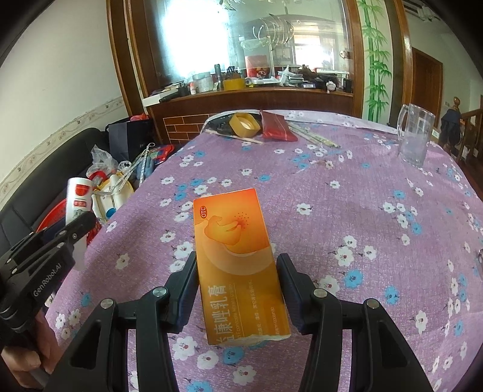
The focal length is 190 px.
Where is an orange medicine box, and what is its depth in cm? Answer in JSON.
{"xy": [244, 306], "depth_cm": 8.8}
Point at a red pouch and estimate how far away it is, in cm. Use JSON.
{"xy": [274, 124], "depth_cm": 43.0}
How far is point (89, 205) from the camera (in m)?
0.145
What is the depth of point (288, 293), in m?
0.083
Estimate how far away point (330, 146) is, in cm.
37.4
